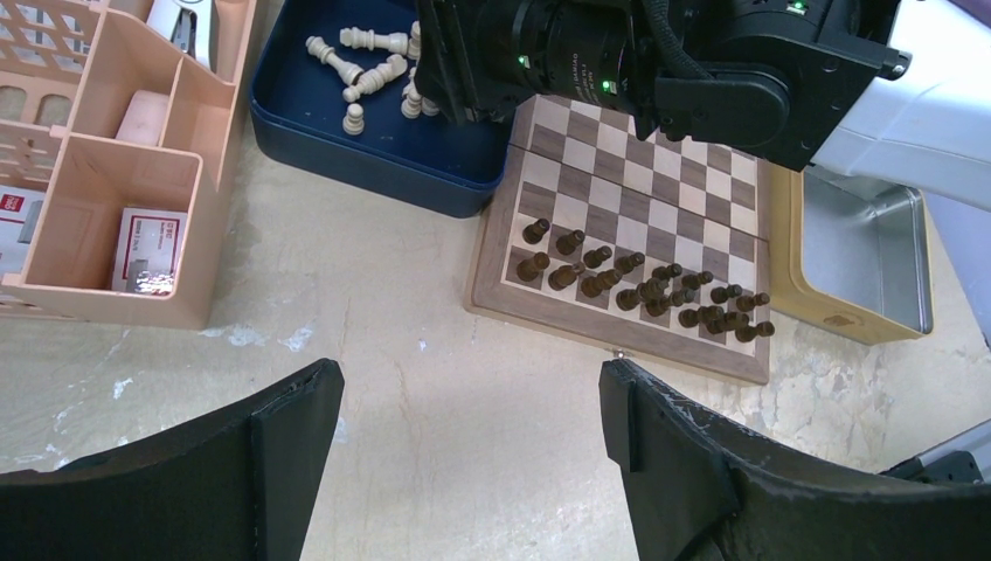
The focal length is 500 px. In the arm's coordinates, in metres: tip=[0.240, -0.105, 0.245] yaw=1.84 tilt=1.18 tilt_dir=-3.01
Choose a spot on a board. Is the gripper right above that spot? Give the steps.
Board: pixel (665, 199)
Going straight down, the gripper lands at: (381, 419)
Error right in the picture ~ 0.240 m
Error up in the picture ~ 0.204 m
Picture right, in the arm's axes = (cos(yaw), sin(yaw)) = (cos(1.84), sin(1.84)) = (-0.266, 0.964)
Picture up, in the arm's axes = (-sin(yaw), cos(yaw)) = (-0.964, -0.266)
Move = error right * picture right + error up * picture up = 0.240 * (-0.266, 0.964) + 0.204 * (-0.964, -0.266) = (-0.260, 0.177) m
Target = tip + move = (0.240, -0.105) + (-0.260, 0.177) = (-0.020, 0.072) m
Length of the move = sqrt((-0.260)**2 + 0.177**2) = 0.315 m
Lined up (within 0.02 m)? 0.315 >= 0.02, so no
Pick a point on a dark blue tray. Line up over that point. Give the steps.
Dark blue tray: pixel (380, 163)
Going straight down, the gripper lands at: (381, 419)
Error right in the picture ~ -0.021 m
Error up in the picture ~ 0.172 m
Picture right, in the arm's axes = (cos(yaw), sin(yaw)) = (cos(1.84), sin(1.84)) = (-0.266, 0.964)
Picture up, in the arm's axes = (-sin(yaw), cos(yaw)) = (-0.964, -0.266)
Move = error right * picture right + error up * picture up = -0.021 * (-0.266, 0.964) + 0.172 * (-0.964, -0.266) = (-0.160, -0.066) m
Target = tip + move = (0.240, -0.105) + (-0.160, -0.066) = (0.080, -0.171) m
Length of the move = sqrt((-0.160)**2 + (-0.066)**2) = 0.173 m
Lined up before moving (within 0.02 m)? 0.173 >= 0.02, so no
